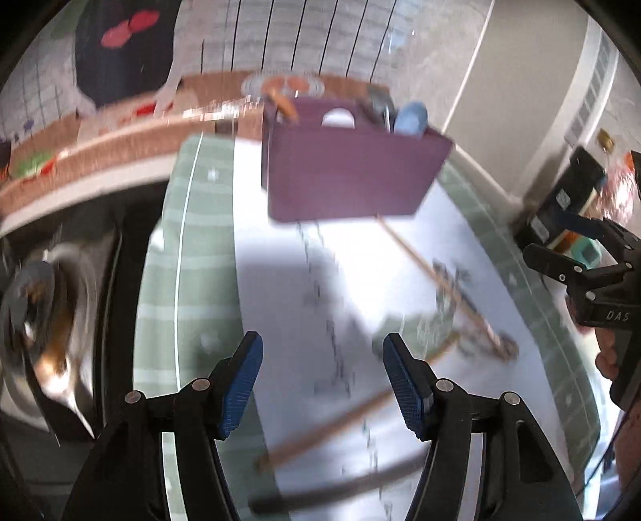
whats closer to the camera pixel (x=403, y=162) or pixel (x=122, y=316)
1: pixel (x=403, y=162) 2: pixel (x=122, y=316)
2
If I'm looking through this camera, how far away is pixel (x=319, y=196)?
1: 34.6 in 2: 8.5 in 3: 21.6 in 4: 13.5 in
2
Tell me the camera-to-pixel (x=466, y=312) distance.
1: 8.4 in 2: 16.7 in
1
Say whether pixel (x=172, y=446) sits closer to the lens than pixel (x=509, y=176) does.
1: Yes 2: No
1
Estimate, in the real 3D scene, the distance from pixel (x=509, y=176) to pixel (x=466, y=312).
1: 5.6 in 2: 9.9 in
2
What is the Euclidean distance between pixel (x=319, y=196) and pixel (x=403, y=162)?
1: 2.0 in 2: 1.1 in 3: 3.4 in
3
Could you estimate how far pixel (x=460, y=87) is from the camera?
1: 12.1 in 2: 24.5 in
1
